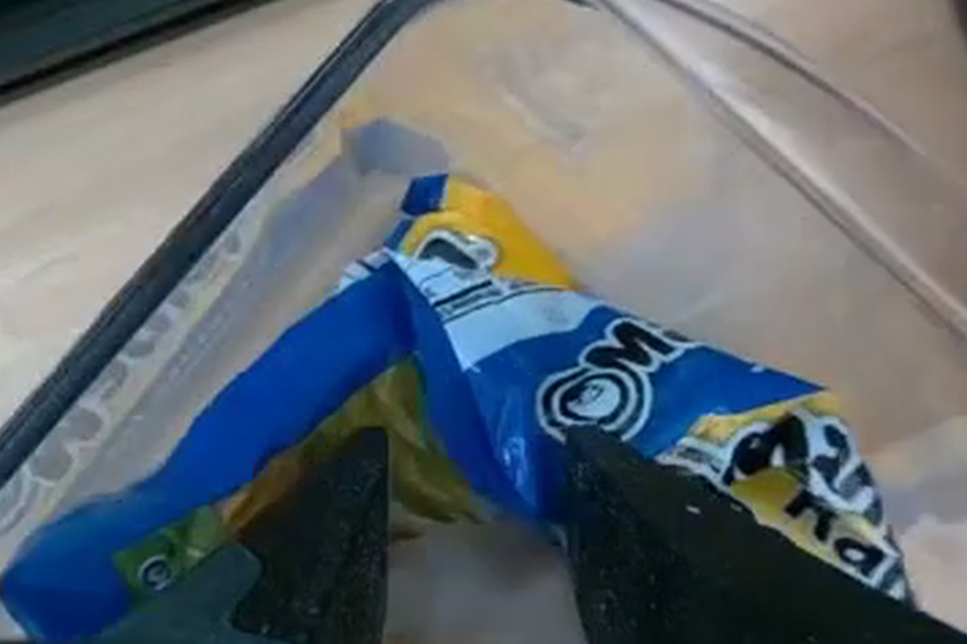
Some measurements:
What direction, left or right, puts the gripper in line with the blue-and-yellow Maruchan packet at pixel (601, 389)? Right
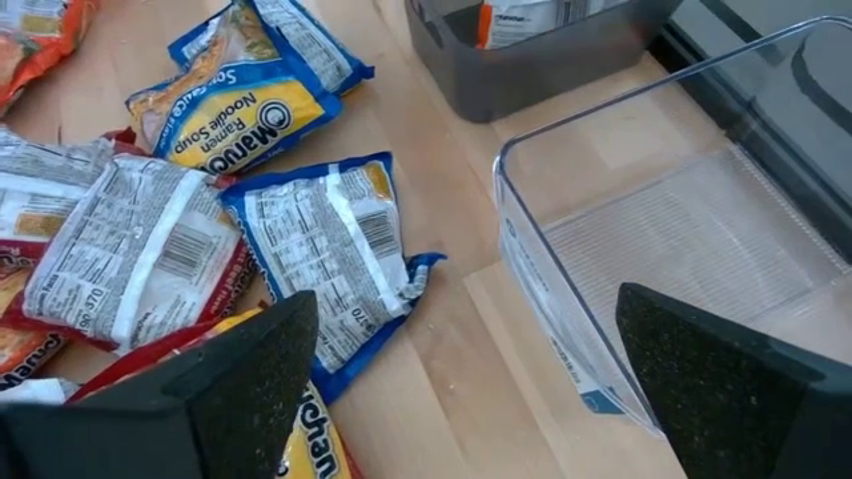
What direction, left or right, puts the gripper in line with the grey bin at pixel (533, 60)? Right
